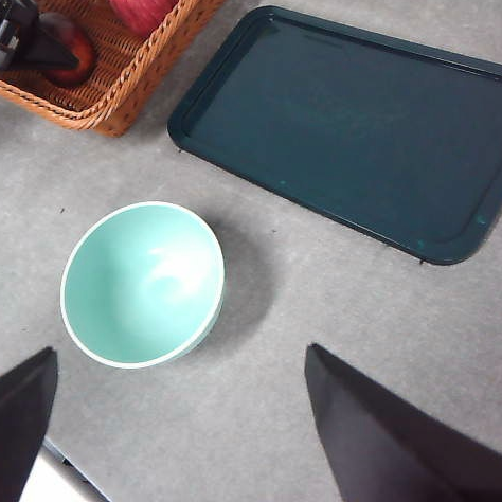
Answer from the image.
gripper pushed 0.2 m where it points... still short of the dark flat tray at pixel (343, 121)?
Answer:
Yes.
How far left or right should I steer the arm to line up with the plum at pixel (70, 45)? I need it in m.
Answer:
Left by 0.104 m.
what's the side-to-side gap from the fingers to the dark flat tray at pixel (343, 121)
I need it in m.
Answer:
Right by 0.130 m.
Estimate how far from the lens the plum at pixel (70, 45) is. I need it in m.
Answer:
0.453 m.
